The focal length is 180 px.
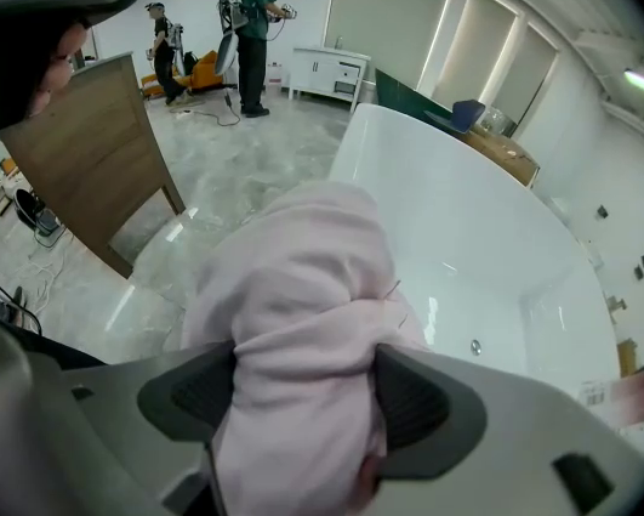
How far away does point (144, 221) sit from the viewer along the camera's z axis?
2.498 feet

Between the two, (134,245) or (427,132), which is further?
(134,245)

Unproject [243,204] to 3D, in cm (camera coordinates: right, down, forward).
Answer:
(-43.4, -29.8, 93.4)

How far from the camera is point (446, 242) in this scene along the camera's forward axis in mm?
668

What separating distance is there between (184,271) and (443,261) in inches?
44.75

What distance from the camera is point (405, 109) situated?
1941mm

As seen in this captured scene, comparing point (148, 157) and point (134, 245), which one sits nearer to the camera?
point (148, 157)

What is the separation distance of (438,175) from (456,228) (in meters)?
0.231

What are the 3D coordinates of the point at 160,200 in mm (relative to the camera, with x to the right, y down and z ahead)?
(-980, -354, 850)

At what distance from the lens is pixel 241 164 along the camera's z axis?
1.128 meters

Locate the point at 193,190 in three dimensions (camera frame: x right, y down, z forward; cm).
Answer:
(-78.9, -42.6, 93.4)

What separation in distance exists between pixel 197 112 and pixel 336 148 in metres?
1.885

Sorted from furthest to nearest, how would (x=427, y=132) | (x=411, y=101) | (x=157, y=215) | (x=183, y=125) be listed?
(x=411, y=101)
(x=183, y=125)
(x=157, y=215)
(x=427, y=132)

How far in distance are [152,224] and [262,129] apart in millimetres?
1329

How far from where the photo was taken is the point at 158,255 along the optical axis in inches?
27.18

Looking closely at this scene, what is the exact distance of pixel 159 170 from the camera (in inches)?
23.18

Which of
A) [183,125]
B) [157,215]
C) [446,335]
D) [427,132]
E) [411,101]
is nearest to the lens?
[427,132]

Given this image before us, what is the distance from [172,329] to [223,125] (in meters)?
1.892

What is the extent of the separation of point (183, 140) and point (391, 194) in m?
1.838

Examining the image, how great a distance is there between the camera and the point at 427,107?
1.821m

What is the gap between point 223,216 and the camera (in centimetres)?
87.0

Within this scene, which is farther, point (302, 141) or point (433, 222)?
point (302, 141)

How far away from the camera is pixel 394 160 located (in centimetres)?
51.9
